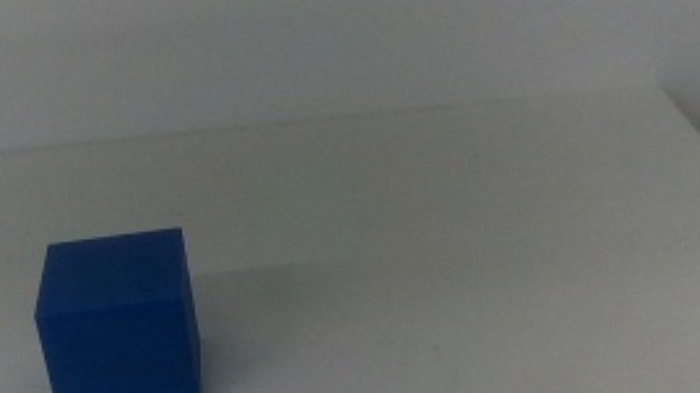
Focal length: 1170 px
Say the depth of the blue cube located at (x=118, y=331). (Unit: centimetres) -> about 39.1 cm
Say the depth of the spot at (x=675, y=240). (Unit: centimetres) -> about 50.8 cm
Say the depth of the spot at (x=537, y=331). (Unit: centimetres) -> about 45.2 cm
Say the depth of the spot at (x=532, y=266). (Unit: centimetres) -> about 49.6 cm
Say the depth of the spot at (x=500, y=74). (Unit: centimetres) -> about 63.9 cm
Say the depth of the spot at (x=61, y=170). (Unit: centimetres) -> about 61.1 cm
